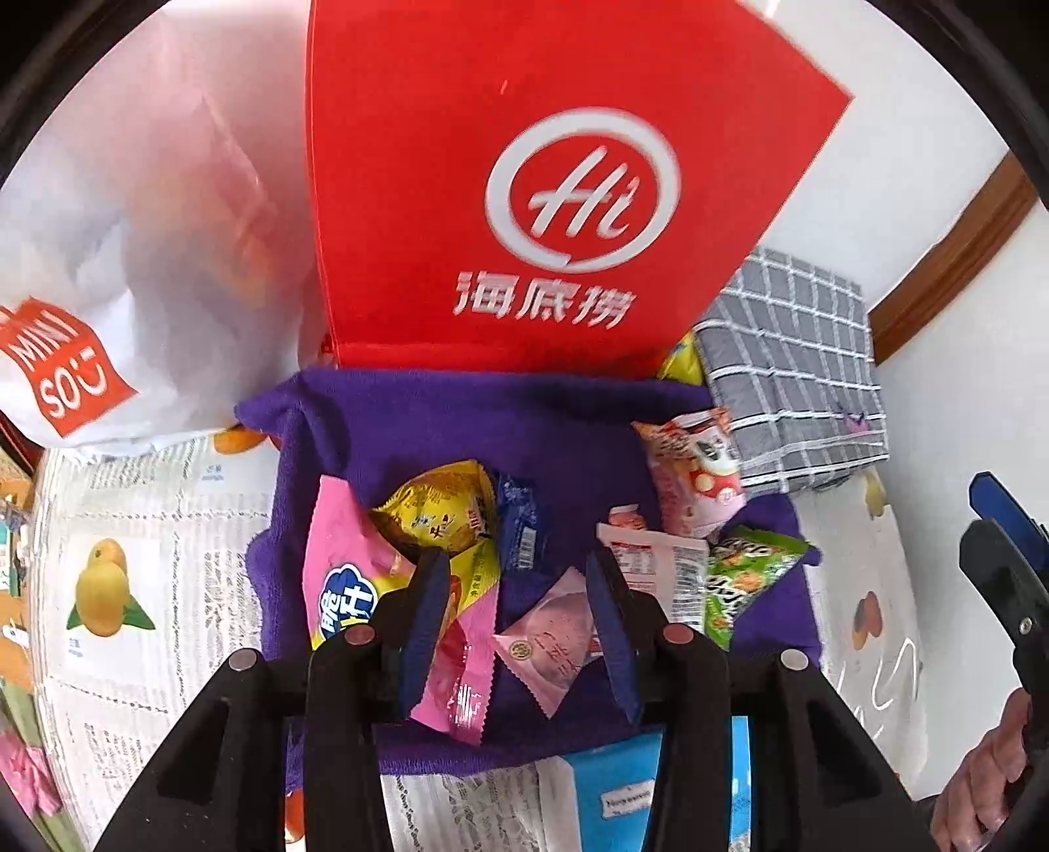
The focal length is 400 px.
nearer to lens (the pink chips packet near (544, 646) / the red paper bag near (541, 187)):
The red paper bag
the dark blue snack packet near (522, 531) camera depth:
20 cm
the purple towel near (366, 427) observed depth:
22 cm
